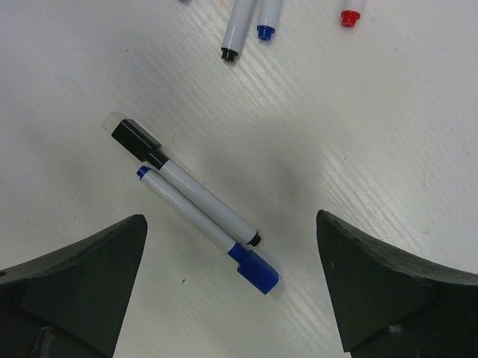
the black cap located at (130, 134), width
Use a full sentence. Width-wise, the black cap located at (130, 134) comes in at 14 mm.
How much jaw opening does the blue cap located at (255, 268) require? Use a full sentence. Width-wise, the blue cap located at (255, 268) comes in at 15 mm.
How long is the blue cap located at (255, 268) in actual size? Use a full sentence. The length of the blue cap located at (255, 268) is about 33 mm.
Can you see whether the blue cap located at (255, 268) or the red cap located at (351, 16) is farther from the camera? Use a full sentence. Comparing the blue cap located at (255, 268) with the red cap located at (351, 16), the object at greater depth is the blue cap.
How long is the black cap located at (130, 134) in reality? Use a full sentence. At its longest, the black cap located at (130, 134) measures roughly 32 mm.
